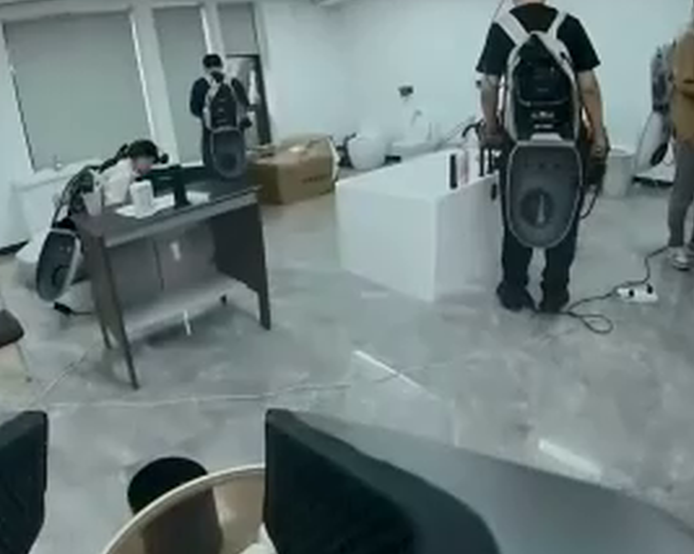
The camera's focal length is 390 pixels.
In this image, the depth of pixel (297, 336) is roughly 202 cm.
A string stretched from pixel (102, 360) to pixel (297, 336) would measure 100 cm.
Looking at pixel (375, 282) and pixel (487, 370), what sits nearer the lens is pixel (487, 370).
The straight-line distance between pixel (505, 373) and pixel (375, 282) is 100 cm.
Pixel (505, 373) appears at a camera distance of 176 cm.
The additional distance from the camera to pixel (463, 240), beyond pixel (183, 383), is 73 cm.
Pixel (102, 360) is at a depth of 171 cm.
